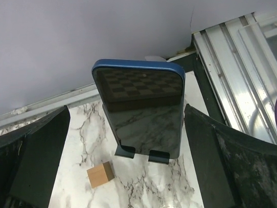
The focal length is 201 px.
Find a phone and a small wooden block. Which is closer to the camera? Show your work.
Phone: pixel (143, 90), depth ≈ 15.4 cm
Small wooden block: pixel (100, 175), depth ≈ 26.4 cm
Depths: 15.4 < 26.4
Closer to the camera: phone
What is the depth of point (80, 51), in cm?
25.9
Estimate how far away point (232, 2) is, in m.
0.251
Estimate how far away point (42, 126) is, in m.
0.108
